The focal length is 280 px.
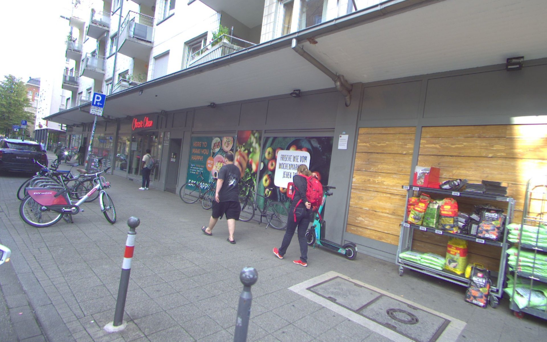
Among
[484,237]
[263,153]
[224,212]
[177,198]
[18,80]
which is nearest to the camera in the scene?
[484,237]

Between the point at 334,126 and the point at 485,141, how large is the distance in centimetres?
278

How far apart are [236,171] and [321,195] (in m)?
1.87

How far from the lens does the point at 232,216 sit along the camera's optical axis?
545cm

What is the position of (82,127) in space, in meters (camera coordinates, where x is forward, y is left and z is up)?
(23.65, 16.14, 4.12)

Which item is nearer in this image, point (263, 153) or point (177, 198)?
point (263, 153)

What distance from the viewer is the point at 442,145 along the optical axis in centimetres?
483

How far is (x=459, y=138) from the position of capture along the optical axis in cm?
466

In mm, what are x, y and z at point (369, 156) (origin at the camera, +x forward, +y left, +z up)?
(5709, -1915, 431)

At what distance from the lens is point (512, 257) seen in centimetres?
366

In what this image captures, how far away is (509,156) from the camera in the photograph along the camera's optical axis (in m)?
4.20

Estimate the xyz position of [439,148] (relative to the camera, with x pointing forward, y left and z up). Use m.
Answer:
(4.87, -2.85, 0.50)

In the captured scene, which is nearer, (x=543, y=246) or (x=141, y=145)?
(x=543, y=246)

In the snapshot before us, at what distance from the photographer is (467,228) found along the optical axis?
4.13 metres

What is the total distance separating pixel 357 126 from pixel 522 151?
2.67 m

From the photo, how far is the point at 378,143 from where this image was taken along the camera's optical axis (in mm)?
5587

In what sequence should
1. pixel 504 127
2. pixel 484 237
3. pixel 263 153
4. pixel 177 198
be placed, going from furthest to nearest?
1. pixel 177 198
2. pixel 263 153
3. pixel 504 127
4. pixel 484 237

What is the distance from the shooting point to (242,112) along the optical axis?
8.69 meters

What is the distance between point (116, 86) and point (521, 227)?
51.9 ft

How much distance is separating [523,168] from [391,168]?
1.90 metres

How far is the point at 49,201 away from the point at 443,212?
677cm

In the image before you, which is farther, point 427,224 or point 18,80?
point 18,80

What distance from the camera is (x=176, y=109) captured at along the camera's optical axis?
38.6 feet
